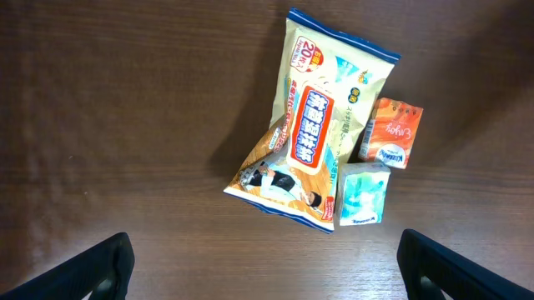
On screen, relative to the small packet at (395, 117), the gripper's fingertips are lower.
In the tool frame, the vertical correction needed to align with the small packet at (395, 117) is 0.03 m down.
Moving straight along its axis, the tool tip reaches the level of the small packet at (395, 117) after 0.23 m.
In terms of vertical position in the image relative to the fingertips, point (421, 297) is further down.
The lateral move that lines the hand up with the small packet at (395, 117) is 0.15 m to the right.
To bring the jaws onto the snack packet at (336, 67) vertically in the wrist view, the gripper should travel 0.02 m up.
